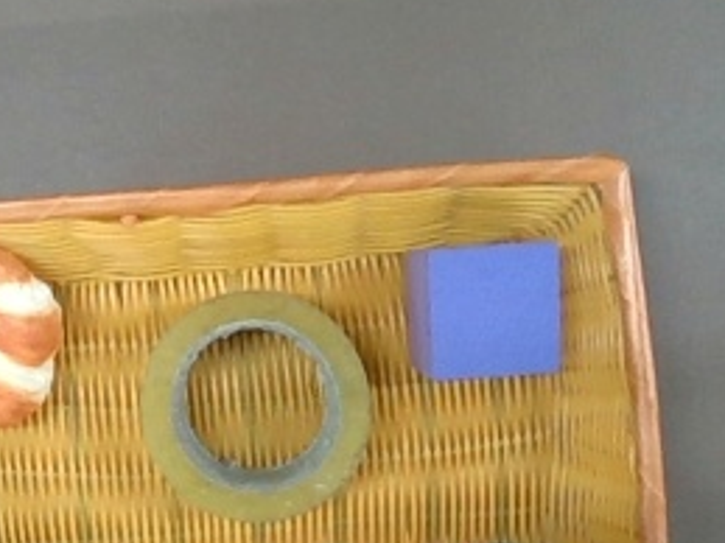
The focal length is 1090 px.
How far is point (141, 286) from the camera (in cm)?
56.4
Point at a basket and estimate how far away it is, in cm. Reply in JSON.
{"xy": [48, 510], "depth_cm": 57.6}
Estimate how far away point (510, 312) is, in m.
0.50
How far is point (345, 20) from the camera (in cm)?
55.2
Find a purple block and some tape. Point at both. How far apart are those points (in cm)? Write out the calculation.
Purple block: at (485, 306), depth ≈ 50.0 cm
Tape: at (222, 488), depth ≈ 52.7 cm
Offset across the image ≈ 14.9 cm
Depth offset = 52.7 − 50.0 = 2.7 cm
Straight-line distance = √(offset across the image² + depth offset²) = √(14.9² + 2.7²) = 15.1 cm
